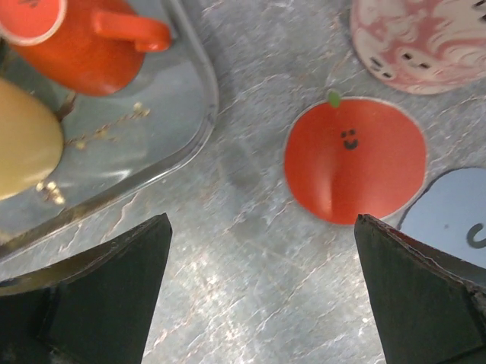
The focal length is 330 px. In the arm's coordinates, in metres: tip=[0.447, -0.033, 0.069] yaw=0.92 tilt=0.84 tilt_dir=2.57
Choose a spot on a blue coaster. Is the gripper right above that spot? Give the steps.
Blue coaster: pixel (469, 217)
Where the gripper would land: (270, 206)
Gap right in the picture ≈ 0.120 m
Gap up in the picture ≈ -0.006 m
Picture right, in the arm's axes = (cos(yaw), sin(yaw)) = (cos(0.92), sin(0.92)) = (0.606, 0.796)
Picture up, in the arm's axes = (-sin(yaw), cos(yaw)) = (-0.796, 0.606)
Move = gap right × picture right + gap up × picture up = 0.120 × (0.606, 0.796) + (-0.006) × (-0.796, 0.606) = (0.077, 0.092) m
Target = tip + move = (0.447, -0.033) + (0.077, 0.092) = (0.524, 0.059) m
Length of the move = √(0.077² + 0.092²) = 0.120 m
Lined up (within 0.02 m)? 0.120 ≥ 0.02, so no
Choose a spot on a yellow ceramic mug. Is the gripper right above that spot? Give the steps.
Yellow ceramic mug: pixel (3, 133)
Where the gripper would land: (270, 206)
Gap right in the picture ≈ -0.127 m
Gap up in the picture ≈ 0.041 m
Picture right, in the arm's axes = (cos(yaw), sin(yaw)) = (cos(0.92), sin(0.92)) = (0.606, 0.796)
Picture up, in the arm's axes = (-sin(yaw), cos(yaw)) = (-0.796, 0.606)
Move = gap right × picture right + gap up × picture up = -0.127 × (0.606, 0.796) + 0.041 × (-0.796, 0.606) = (-0.110, -0.076) m
Target = tip + move = (0.447, -0.033) + (-0.110, -0.076) = (0.337, -0.109) m
Length of the move = √((-0.110)² + (-0.076)²) = 0.134 m
Lined up (within 0.02 m)? 0.134 ≥ 0.02, so no
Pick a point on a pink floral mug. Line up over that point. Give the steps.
Pink floral mug: pixel (433, 43)
Where the gripper would land: (270, 206)
Gap right in the picture ≈ 0.066 m
Gap up in the picture ≈ 0.070 m
Picture right, in the arm's axes = (cos(yaw), sin(yaw)) = (cos(0.92), sin(0.92)) = (0.606, 0.796)
Picture up, in the arm's axes = (-sin(yaw), cos(yaw)) = (-0.796, 0.606)
Move = gap right × picture right + gap up × picture up = 0.066 × (0.606, 0.796) + 0.070 × (-0.796, 0.606) = (-0.016, 0.095) m
Target = tip + move = (0.447, -0.033) + (-0.016, 0.095) = (0.431, 0.062) m
Length of the move = √((-0.016)² + 0.095²) = 0.096 m
Lined up before moving (within 0.02 m)? 0.096 ≥ 0.02, so no
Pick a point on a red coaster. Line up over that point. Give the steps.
Red coaster: pixel (355, 151)
Where the gripper would land: (270, 206)
Gap right in the picture ≈ 0.052 m
Gap up in the picture ≈ 0.034 m
Picture right, in the arm's axes = (cos(yaw), sin(yaw)) = (cos(0.92), sin(0.92)) = (0.606, 0.796)
Picture up, in the arm's axes = (-sin(yaw), cos(yaw)) = (-0.796, 0.606)
Move = gap right × picture right + gap up × picture up = 0.052 × (0.606, 0.796) + 0.034 × (-0.796, 0.606) = (0.004, 0.062) m
Target = tip + move = (0.447, -0.033) + (0.004, 0.062) = (0.451, 0.029) m
Length of the move = √(0.004² + 0.062²) = 0.062 m
Lined up before moving (within 0.02 m)? 0.062 ≥ 0.02, so no
